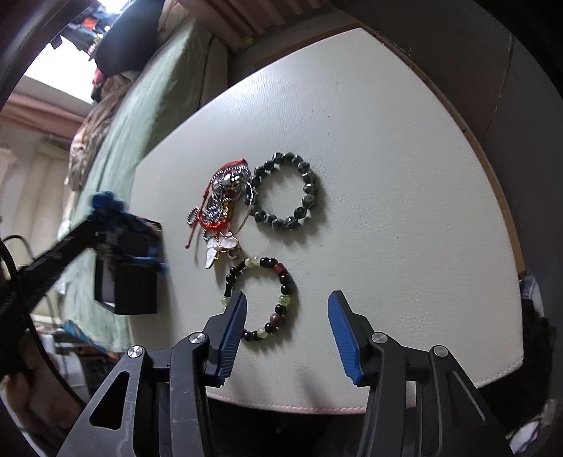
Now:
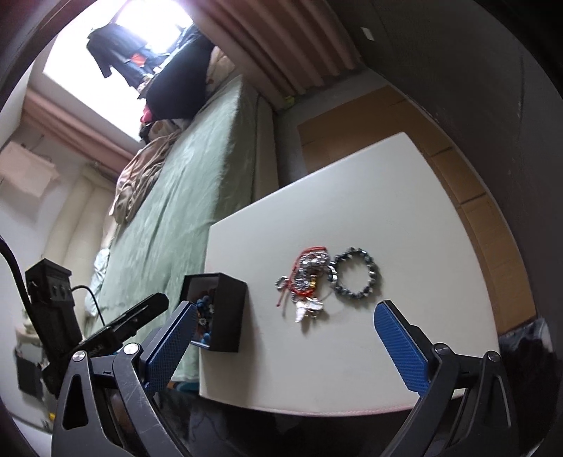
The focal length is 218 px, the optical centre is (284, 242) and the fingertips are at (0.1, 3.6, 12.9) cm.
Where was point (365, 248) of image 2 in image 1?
[299, 152]
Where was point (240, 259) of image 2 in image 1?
[160, 196]
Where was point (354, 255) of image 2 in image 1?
[284, 163]
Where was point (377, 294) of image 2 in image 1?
[319, 221]
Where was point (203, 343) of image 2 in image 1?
[112, 302]
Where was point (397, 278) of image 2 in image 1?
[349, 192]
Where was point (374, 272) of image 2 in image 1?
[311, 185]
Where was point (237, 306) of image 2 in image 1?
[148, 254]
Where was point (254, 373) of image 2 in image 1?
[170, 340]
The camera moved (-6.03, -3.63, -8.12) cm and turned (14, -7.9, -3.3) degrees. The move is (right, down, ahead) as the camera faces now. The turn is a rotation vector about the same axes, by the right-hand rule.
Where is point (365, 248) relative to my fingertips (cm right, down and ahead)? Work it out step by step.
In image 1: (299, 152)
Lens distortion: too large to triangulate
Depth ≈ 25.2 cm
Right of the camera ≈ 9.8 cm
Down from the camera ≈ 0.8 cm
From the fingertips = (right, down, depth) - fingertips = (9.8, 0.8, 25.2) - (0.1, 3.6, 12.9) = (9.7, -2.8, 12.3) cm
Between the fingers? no
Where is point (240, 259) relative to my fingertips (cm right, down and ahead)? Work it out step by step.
In image 1: (160, 196)
Lens distortion: too large to triangulate
Depth ≈ 37.3 cm
Right of the camera ≈ -7.6 cm
Down from the camera ≈ 3.1 cm
From the fingertips = (right, down, depth) - fingertips = (-7.6, 3.1, 37.3) - (0.1, 3.6, 12.9) = (-7.7, -0.5, 24.4) cm
Between the fingers? no
